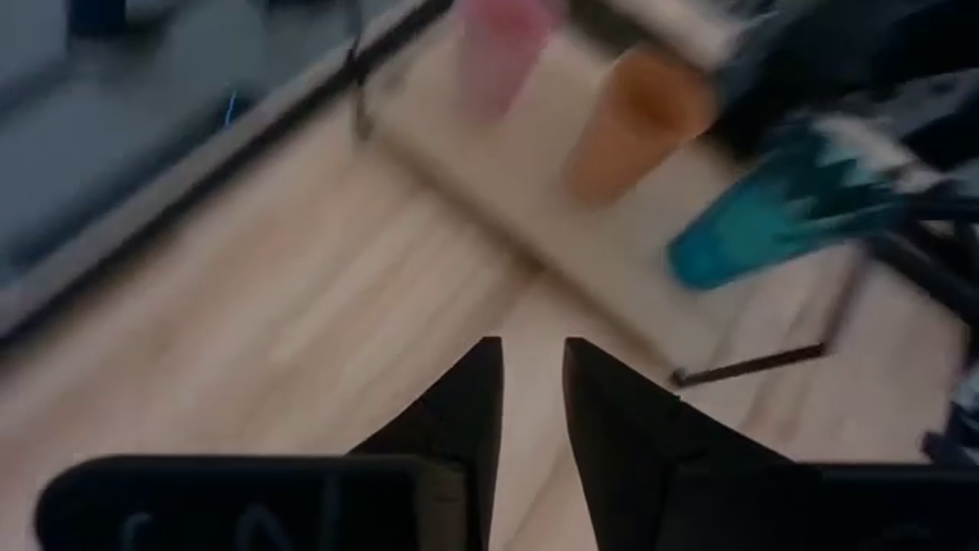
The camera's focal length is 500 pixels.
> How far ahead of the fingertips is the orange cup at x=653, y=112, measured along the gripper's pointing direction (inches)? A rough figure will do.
roughly 13 inches
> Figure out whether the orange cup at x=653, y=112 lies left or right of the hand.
right
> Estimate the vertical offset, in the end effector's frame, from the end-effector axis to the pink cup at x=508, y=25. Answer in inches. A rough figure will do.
up 5 inches
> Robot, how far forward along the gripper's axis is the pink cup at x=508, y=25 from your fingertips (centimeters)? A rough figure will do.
roughly 36 centimeters
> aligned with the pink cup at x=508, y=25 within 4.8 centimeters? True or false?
false
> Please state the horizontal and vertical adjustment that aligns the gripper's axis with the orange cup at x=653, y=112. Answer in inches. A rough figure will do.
right 5 inches / up 2 inches
